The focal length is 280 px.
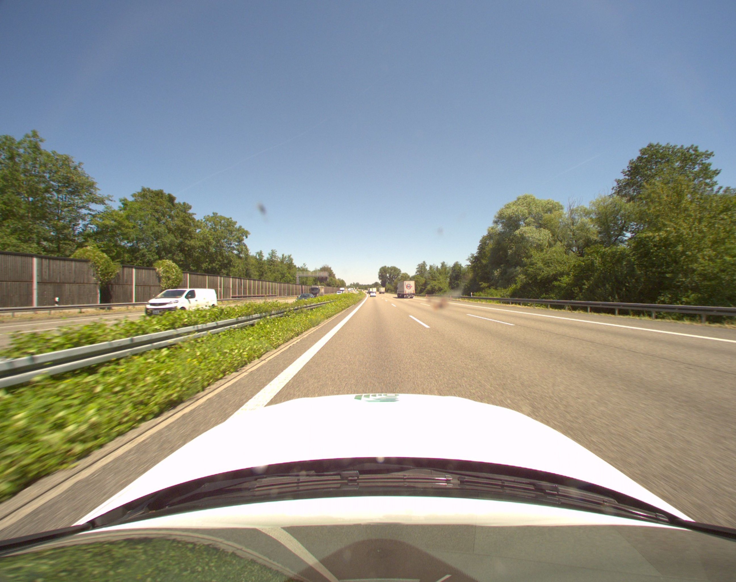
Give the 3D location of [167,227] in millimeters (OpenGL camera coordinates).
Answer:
(-25935, 7712, -34642)

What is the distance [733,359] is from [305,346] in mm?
9480

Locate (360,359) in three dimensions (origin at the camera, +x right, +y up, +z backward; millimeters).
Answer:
(-298, -1570, -6296)

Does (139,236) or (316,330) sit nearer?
(316,330)

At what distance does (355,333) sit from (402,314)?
8497 mm

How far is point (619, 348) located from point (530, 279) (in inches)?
1019

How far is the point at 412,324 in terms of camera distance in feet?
41.4

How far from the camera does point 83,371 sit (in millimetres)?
4129

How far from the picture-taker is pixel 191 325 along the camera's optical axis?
6374mm

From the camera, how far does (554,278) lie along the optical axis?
26.4 metres

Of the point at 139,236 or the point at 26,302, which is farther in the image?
the point at 139,236

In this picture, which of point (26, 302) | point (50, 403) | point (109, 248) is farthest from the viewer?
point (109, 248)

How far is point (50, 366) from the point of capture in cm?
358

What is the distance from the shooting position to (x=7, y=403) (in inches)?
112

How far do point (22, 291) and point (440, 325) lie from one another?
28.0 metres

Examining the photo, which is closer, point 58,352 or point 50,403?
point 50,403

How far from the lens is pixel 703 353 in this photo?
20.1 ft

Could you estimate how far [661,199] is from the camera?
53.8ft

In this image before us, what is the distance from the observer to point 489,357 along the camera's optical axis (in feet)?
20.2

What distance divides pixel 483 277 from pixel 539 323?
67.7m

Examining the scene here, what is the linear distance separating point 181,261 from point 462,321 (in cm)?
3827

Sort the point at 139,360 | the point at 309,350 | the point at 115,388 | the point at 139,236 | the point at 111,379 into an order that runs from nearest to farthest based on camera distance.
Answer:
the point at 115,388 < the point at 111,379 < the point at 139,360 < the point at 309,350 < the point at 139,236

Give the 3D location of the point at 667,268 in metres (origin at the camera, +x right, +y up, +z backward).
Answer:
(17.28, 1.23, -16.17)
